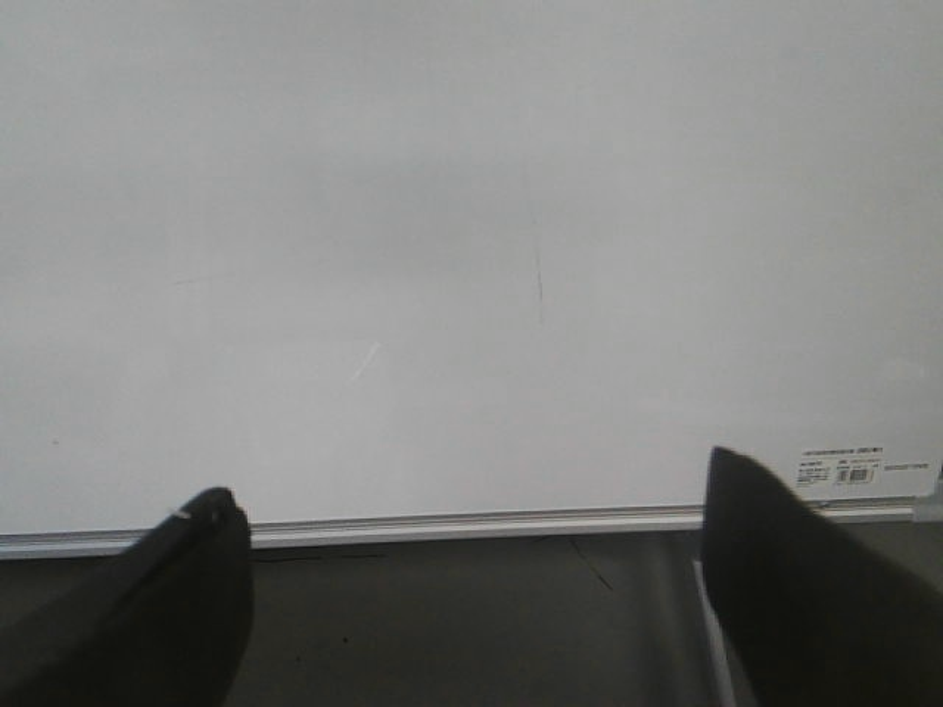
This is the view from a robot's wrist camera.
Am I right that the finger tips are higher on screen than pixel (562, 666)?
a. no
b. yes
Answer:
b
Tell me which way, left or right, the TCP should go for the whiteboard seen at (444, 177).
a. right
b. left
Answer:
b
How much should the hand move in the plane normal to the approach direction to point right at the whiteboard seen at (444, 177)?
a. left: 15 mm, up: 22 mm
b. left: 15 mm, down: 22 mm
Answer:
a
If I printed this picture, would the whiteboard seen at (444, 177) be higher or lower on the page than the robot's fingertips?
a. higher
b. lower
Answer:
a
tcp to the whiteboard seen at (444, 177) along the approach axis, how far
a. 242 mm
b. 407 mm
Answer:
a
